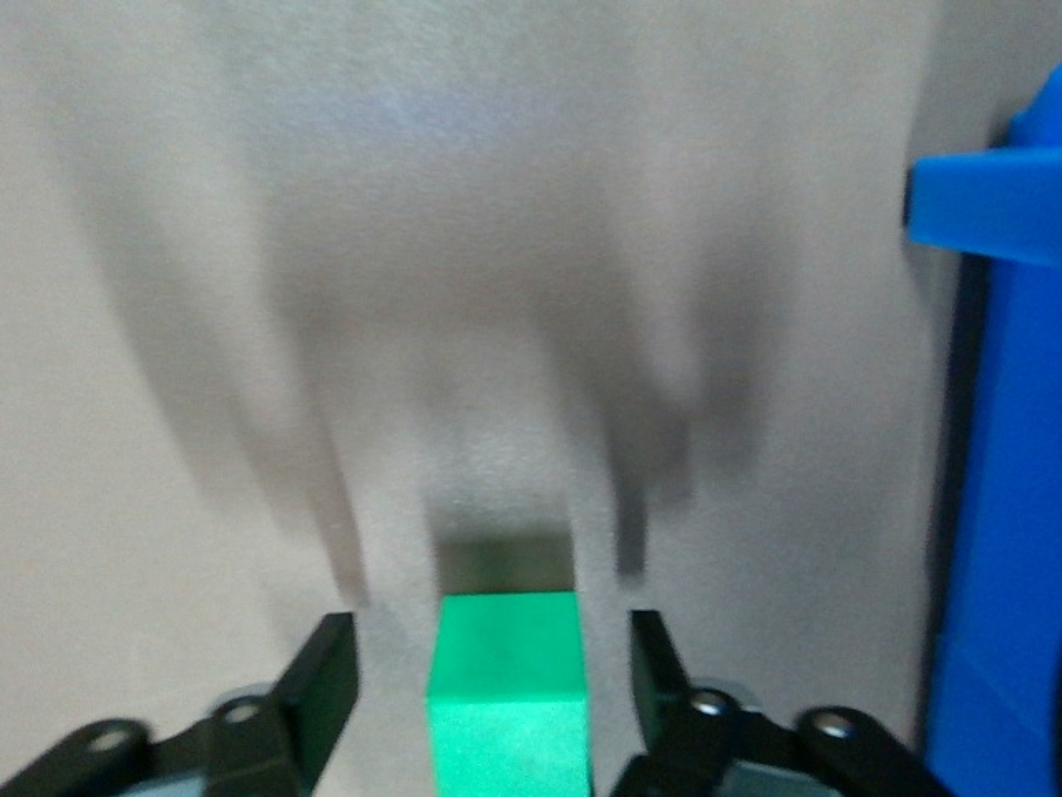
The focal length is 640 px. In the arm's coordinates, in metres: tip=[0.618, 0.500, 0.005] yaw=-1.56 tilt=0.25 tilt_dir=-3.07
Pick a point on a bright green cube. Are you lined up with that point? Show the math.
Bright green cube: at (506, 689)
Spot straight below the gripper: (492, 634)
Gap right in the picture ≈ 0.005 m
Gap up in the picture ≈ 0.011 m (measured parallel to the ground, though from here the point appears below the landing spot)
Picture right, in the arm's axes = (cos(yaw), sin(yaw)) = (cos(-1.56), sin(-1.56)) = (0.011, -1.000)
Picture up, in the arm's axes = (-sin(yaw), cos(yaw)) = (1.000, 0.011)
Move = gap right × picture right + gap up × picture up = 0.005 × (0.011, -1.000) + 0.011 × (1.000, 0.011) = (0.011, -0.005) m
New position = tip + move = (0.618, 0.500) + (0.011, -0.005) = (0.629, 0.495) m
Length of the move = √(0.011² + (-0.005)²) = 0.012 m
Lined up (within 0.02 m)? 0.012 < 0.02, so yes
